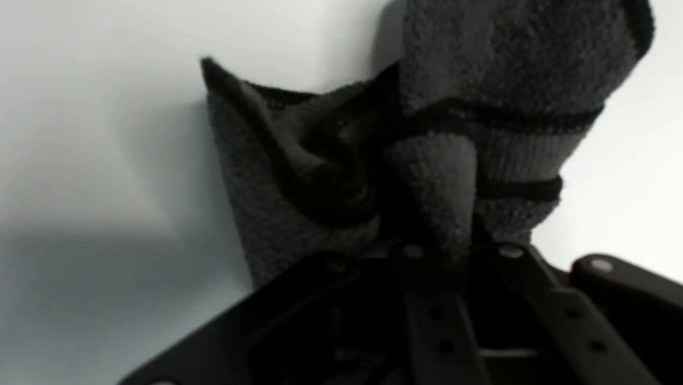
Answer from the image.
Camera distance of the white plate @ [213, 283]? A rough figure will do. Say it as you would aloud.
Not visible.
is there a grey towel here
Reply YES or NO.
YES.
